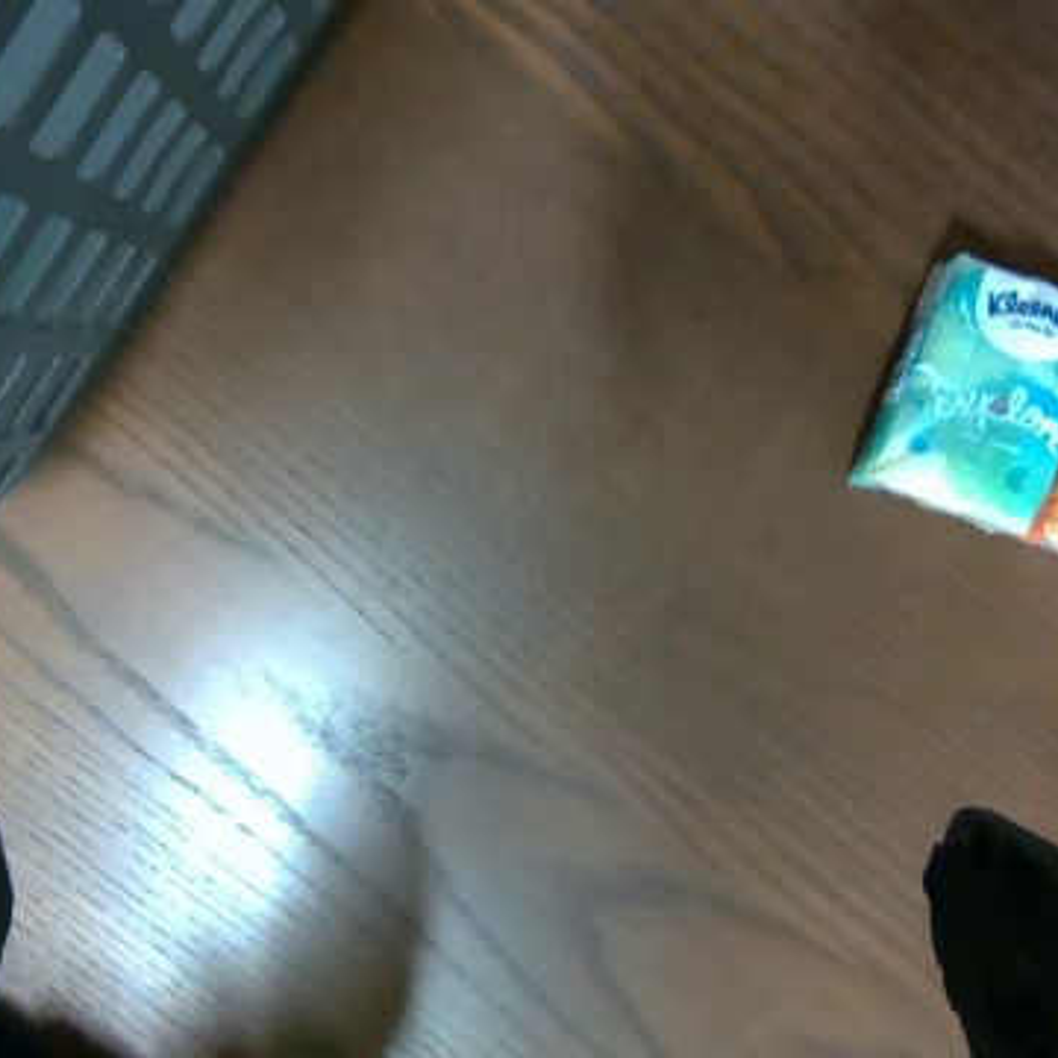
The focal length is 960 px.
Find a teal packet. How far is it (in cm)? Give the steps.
Pixel: (1012, 339)
Edge pixels: (943, 509), (1030, 281)
Size in the image = √((1030 − 943)² + (509 − 281)²) = 244 px
Real size ≈ 7.1 cm
Distance = focal length × real size / size in the image = 960 × 7.1 / 244 = 27.9 cm
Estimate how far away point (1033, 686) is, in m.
0.323
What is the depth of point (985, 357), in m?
0.283
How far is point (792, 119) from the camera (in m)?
0.305
